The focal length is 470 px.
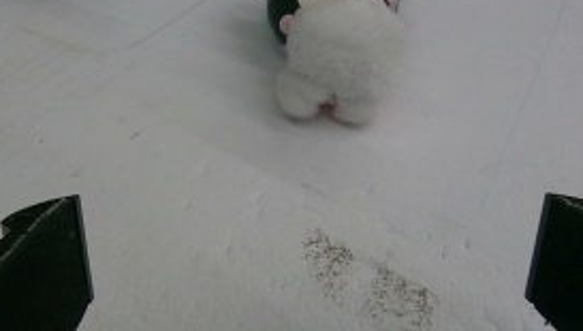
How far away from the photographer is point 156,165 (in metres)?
0.201

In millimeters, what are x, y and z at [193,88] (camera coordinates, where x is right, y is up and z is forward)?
(-51, 40, 240)

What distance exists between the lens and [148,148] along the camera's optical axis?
20.8cm

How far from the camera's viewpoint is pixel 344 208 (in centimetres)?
18.6

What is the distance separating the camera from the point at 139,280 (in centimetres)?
16.0

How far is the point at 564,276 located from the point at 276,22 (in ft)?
0.608

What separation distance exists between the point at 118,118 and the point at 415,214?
0.144m

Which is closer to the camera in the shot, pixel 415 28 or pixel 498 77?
pixel 498 77

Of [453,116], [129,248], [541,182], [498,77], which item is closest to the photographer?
[129,248]

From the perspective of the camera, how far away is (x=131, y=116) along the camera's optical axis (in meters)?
0.224

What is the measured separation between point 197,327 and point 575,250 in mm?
110

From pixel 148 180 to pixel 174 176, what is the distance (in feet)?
0.036

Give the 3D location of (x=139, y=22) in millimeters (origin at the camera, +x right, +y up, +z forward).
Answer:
(-95, 89, 288)

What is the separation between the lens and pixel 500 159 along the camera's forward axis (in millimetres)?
206

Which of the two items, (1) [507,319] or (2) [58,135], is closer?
(1) [507,319]

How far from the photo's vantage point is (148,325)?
0.148 metres

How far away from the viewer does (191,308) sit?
15.3cm

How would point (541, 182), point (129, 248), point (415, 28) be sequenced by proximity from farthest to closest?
point (415, 28)
point (541, 182)
point (129, 248)

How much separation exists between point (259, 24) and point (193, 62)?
54mm

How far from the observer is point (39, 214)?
0.075 m

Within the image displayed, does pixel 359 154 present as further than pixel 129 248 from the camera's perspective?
Yes

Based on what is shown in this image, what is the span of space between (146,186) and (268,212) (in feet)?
0.175

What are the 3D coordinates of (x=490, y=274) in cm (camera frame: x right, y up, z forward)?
(6.9, -3.9, 16.6)
